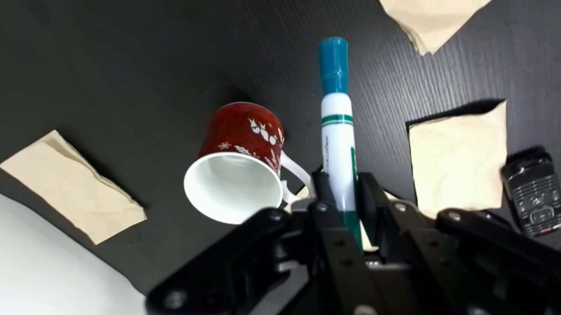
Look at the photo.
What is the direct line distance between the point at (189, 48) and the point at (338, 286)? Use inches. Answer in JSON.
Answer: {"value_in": 11.8}
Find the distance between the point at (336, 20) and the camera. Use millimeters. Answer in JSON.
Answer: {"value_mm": 301}
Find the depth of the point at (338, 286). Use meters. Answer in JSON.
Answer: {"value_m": 0.077}
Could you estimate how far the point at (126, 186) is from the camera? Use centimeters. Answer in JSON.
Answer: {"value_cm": 44.2}
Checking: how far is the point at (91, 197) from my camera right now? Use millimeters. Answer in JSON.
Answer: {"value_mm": 451}
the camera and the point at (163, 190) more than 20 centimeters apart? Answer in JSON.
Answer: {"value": true}
